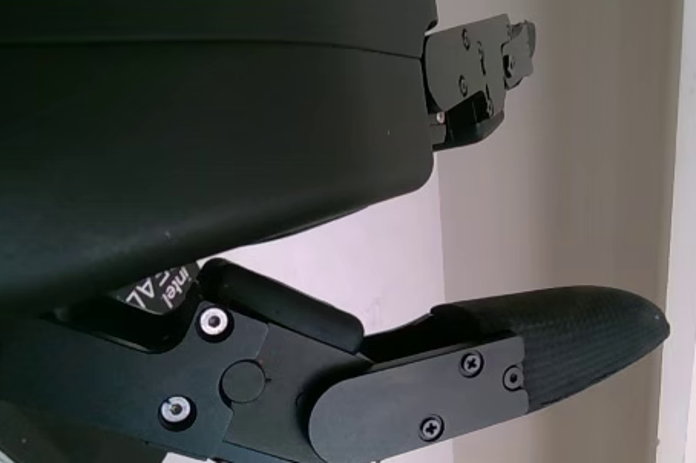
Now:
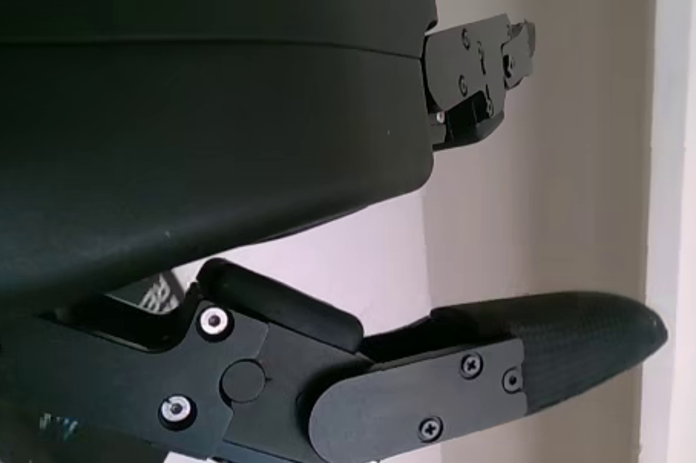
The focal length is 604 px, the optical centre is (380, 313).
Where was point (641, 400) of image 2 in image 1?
[660, 393]
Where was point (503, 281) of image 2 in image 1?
[518, 269]
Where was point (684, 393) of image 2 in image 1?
out of view
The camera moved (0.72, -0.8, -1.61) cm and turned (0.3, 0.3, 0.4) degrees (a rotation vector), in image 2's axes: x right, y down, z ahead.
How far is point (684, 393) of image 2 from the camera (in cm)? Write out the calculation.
Same point in image 1: out of view, so can't triangulate
Estimated depth ≈ 57.3 cm
